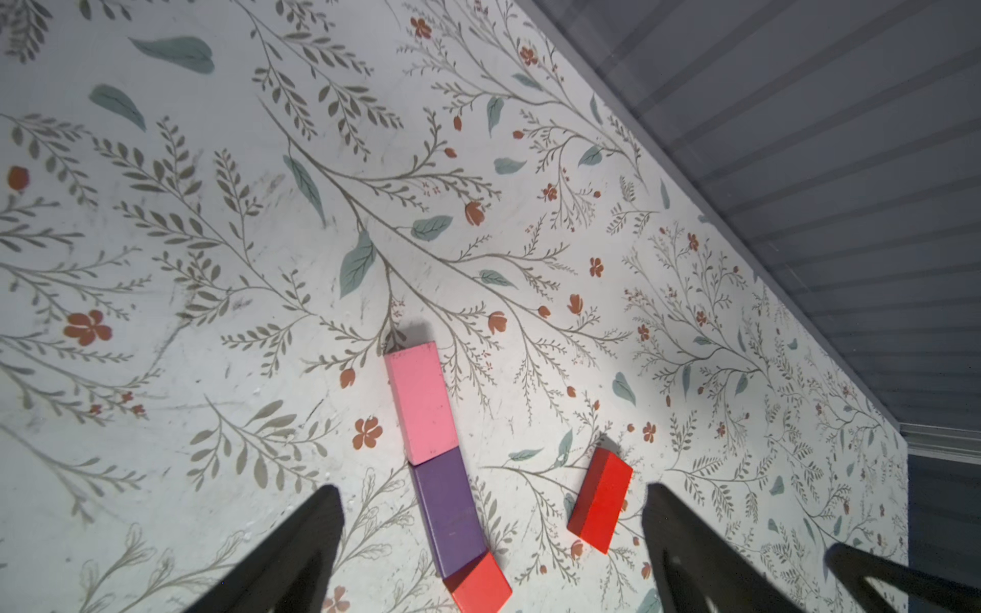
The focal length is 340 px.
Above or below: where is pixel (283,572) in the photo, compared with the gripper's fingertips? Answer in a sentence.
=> Pixel (283,572) appears below the gripper's fingertips in the photo.
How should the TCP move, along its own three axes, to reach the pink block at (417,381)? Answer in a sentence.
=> Measured from the fingertips in the end effector's frame, the pink block at (417,381) lies 41 millimetres to the left, 36 millimetres down and 93 millimetres forward.
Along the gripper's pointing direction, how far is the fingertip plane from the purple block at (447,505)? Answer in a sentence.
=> In the gripper's forward direction, the gap from the tips to the purple block at (447,505) measures 63 millimetres.
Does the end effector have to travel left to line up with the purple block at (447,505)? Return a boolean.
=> True
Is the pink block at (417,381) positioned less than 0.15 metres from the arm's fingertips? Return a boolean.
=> True
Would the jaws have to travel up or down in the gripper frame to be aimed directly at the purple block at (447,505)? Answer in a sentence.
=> To aim directly at the purple block at (447,505), the end effector must shift, in its own frame, down.
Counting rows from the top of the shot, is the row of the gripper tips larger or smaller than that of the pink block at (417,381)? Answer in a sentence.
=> The row number is larger for the gripper tips.
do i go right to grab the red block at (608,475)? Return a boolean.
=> True
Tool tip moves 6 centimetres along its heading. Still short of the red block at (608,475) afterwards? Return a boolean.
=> True
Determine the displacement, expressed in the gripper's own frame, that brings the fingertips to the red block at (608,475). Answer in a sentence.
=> The fingertips will meet the red block at (608,475) after a gripper-frame move of 87 millimetres to the right, 129 millimetres down and 109 millimetres forward.
